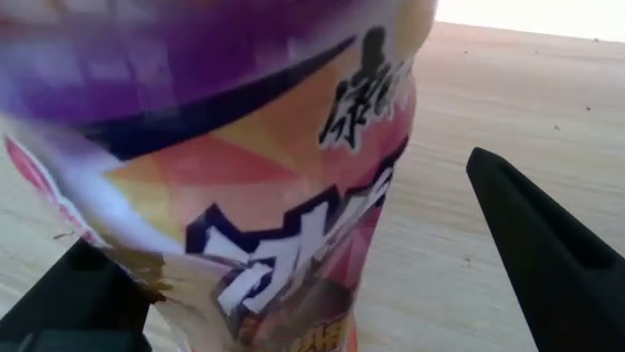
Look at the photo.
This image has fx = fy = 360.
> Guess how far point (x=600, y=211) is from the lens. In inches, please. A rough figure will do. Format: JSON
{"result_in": 9}
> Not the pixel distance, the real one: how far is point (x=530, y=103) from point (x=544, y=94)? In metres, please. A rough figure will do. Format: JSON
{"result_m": 0.02}
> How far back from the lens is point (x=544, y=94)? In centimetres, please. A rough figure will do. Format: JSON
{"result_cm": 31}
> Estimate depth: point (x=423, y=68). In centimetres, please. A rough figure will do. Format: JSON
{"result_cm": 34}
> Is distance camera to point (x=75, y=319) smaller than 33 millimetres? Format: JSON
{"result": false}
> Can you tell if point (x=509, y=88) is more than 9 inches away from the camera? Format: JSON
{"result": true}
